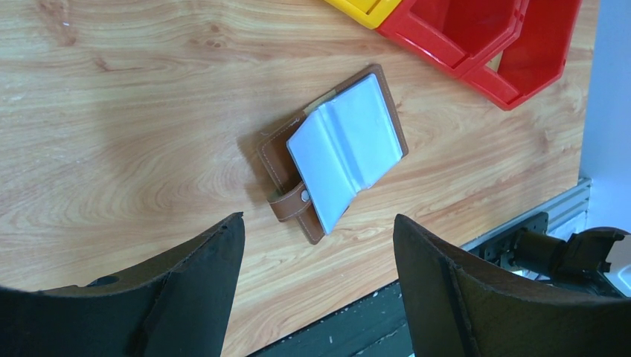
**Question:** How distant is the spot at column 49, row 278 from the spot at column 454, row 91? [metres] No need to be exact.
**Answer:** 0.42 m

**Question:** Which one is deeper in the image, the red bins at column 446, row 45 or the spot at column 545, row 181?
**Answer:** the spot at column 545, row 181

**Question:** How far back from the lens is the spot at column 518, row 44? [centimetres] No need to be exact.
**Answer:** 40 cm

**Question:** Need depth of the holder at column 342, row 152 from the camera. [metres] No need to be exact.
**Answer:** 0.30 m

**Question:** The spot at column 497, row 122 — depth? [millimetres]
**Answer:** 451 mm

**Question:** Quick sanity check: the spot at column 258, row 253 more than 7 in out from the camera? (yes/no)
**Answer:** yes

